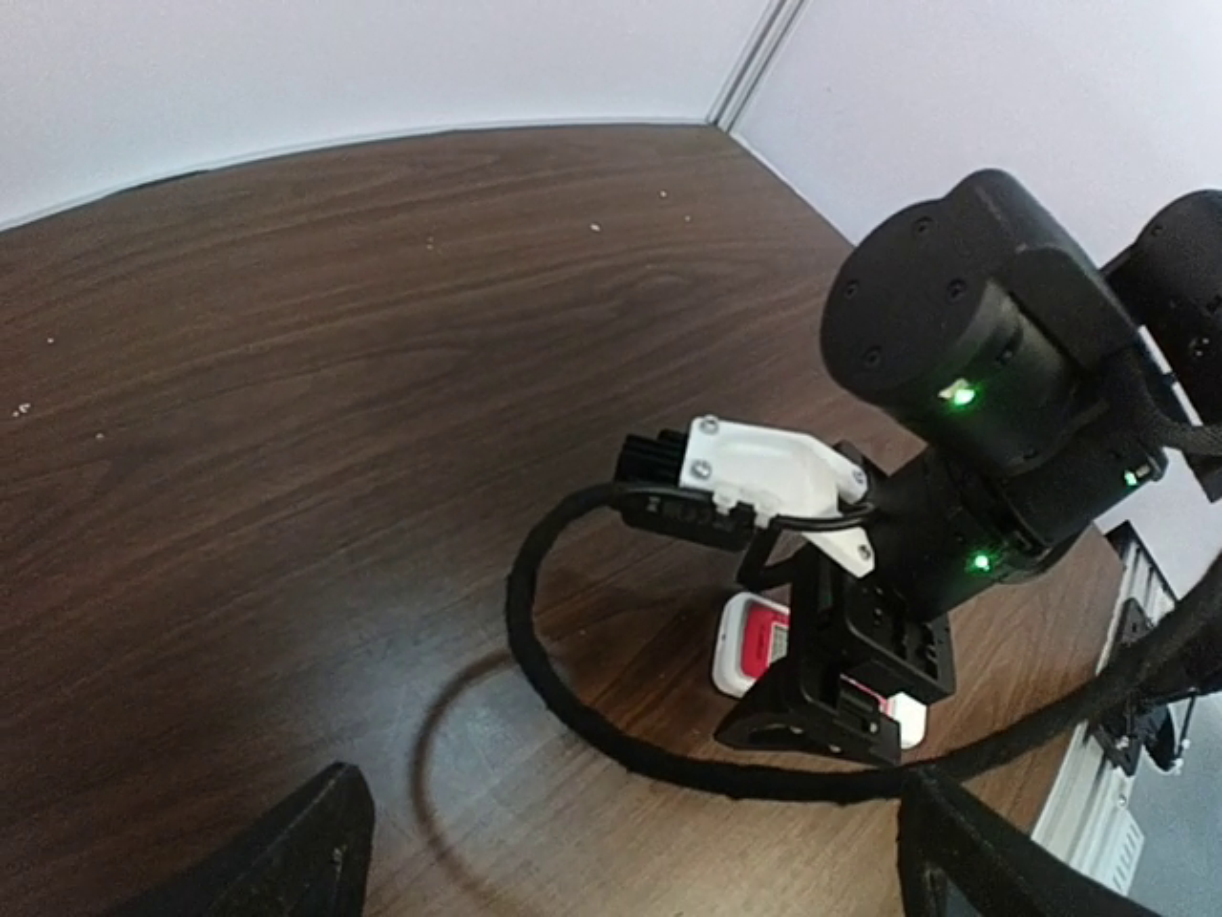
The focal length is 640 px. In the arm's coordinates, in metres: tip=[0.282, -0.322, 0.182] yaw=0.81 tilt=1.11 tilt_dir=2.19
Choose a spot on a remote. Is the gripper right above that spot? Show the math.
Remote: at (751, 644)
Going straight down, the gripper lands at: (476, 855)
Gap right in the picture: about 0.121 m
Gap up in the picture: about 0.105 m
Picture right, in the arm's axes = (cos(yaw), sin(yaw)) = (cos(0.81), sin(0.81)) = (0.689, 0.724)
Picture up, in the arm's axes = (-sin(yaw), cos(yaw)) = (-0.724, 0.689)
Move = gap right * picture right + gap up * picture up = 0.121 * (0.689, 0.724) + 0.105 * (-0.724, 0.689) = (0.007, 0.160) m
Goal = tip + move = (0.282, -0.322) + (0.007, 0.160) = (0.289, -0.162) m
Distance to move = sqrt(0.007^2 + 0.160^2) = 0.160 m
Lined up (within 0.02 m)? 0.160 >= 0.02, so no
